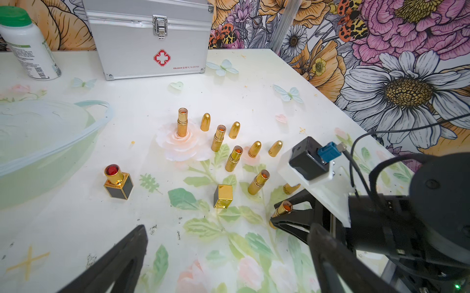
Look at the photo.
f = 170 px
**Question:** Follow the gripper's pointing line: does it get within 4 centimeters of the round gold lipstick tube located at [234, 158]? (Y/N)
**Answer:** N.

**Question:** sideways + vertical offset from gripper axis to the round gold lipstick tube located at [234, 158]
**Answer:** Right: 0.7 centimeters, down: 7.0 centimeters.

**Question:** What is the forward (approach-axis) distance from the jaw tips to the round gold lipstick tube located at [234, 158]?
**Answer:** Approx. 18.8 centimeters.

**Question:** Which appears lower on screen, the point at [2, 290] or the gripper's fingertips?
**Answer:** The point at [2, 290].

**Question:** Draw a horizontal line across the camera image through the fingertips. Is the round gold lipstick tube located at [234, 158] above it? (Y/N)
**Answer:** Y.

